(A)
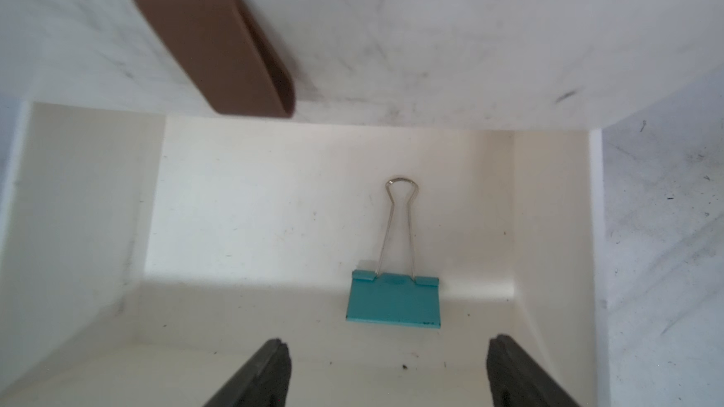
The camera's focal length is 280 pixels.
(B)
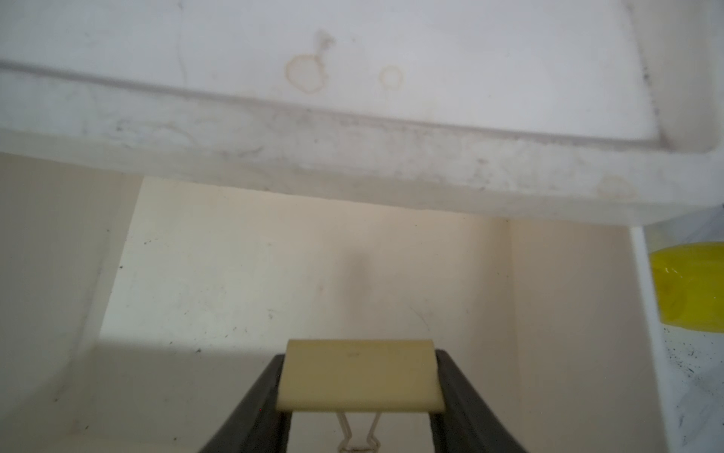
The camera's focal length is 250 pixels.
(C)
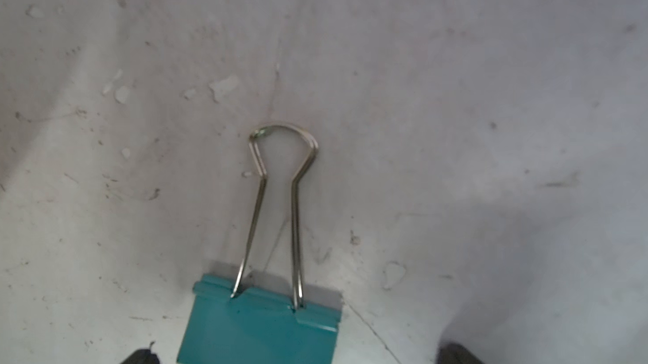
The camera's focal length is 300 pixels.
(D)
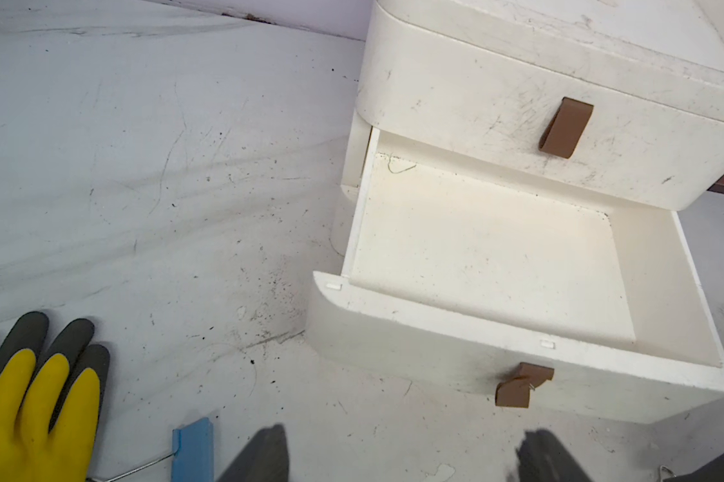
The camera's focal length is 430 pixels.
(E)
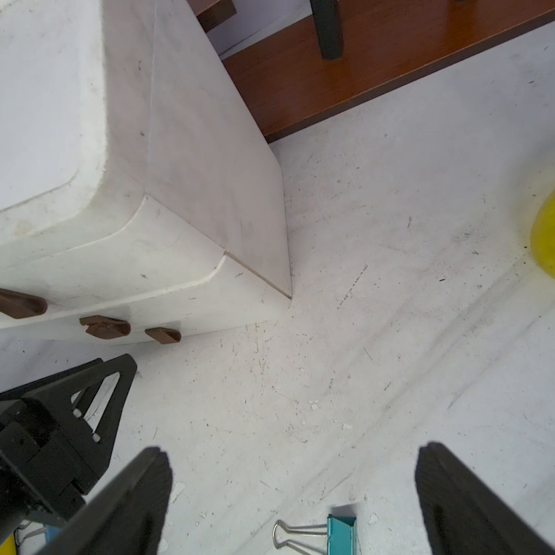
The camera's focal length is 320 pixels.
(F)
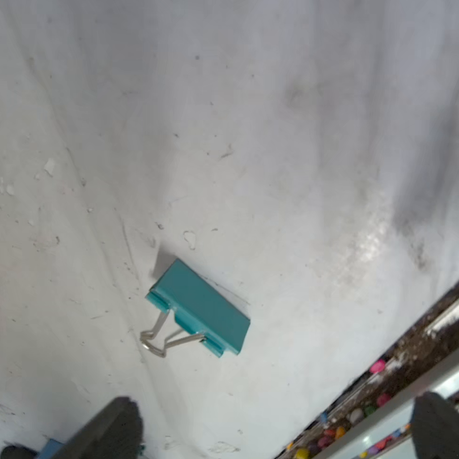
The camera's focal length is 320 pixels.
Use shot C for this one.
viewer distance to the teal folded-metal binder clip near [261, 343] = 9.8 cm
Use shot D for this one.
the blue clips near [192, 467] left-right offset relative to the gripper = left by 14.2 cm
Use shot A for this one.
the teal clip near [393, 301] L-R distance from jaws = right by 0.3 cm
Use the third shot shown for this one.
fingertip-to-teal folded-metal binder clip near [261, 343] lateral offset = left by 1.1 cm
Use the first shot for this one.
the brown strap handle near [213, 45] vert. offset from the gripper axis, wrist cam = up by 8.8 cm
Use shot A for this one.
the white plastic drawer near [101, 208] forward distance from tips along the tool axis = 6.3 cm
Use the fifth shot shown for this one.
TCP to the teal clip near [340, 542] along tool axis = 9.2 cm
